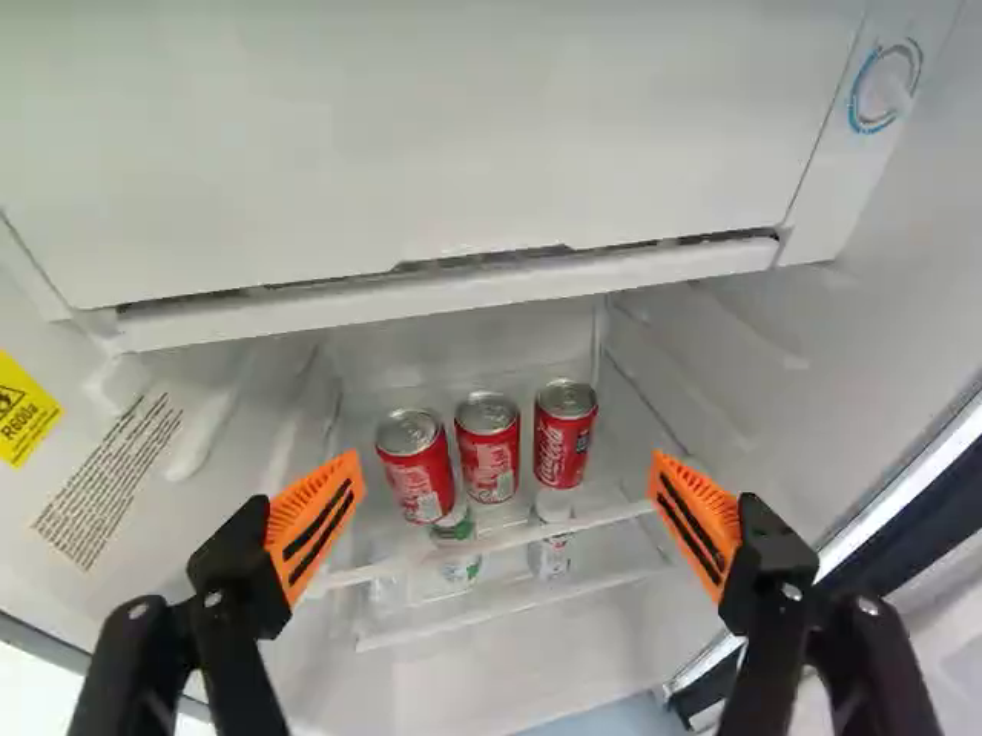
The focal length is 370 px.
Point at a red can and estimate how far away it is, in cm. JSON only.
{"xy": [563, 402], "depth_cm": 32.3}
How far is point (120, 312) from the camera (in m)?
0.157
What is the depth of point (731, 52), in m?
0.139
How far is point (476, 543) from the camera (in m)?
0.327
